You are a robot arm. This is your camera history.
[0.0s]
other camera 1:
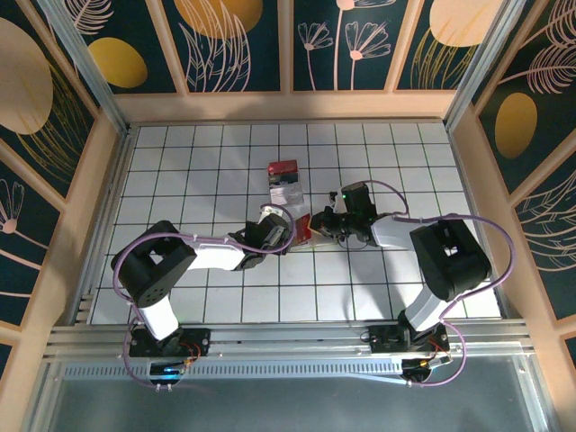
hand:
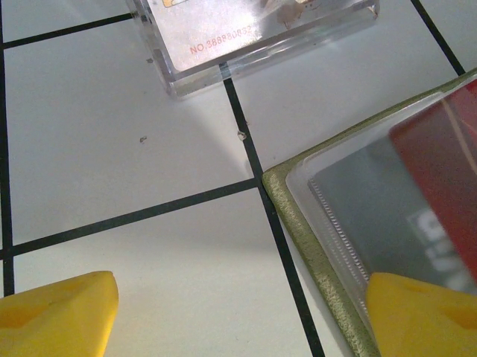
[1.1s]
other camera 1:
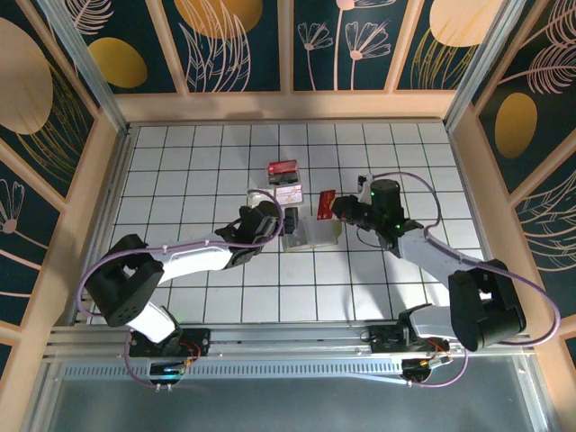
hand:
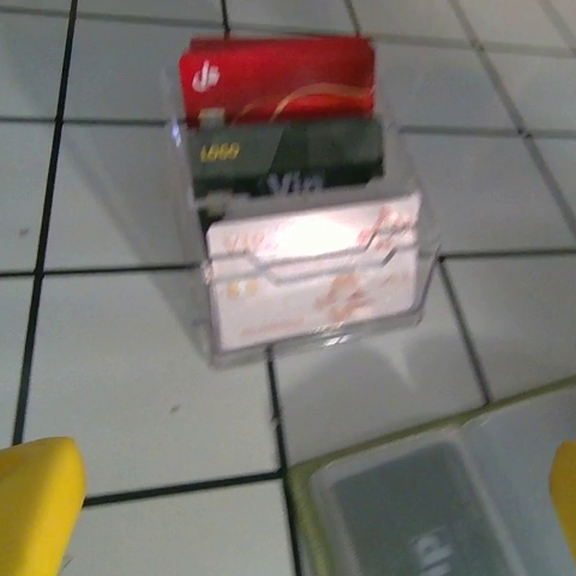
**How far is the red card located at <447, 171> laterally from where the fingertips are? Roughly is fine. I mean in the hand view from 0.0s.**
0.07 m right

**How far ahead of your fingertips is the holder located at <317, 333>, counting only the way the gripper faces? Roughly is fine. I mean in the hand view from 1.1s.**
Around 0.12 m

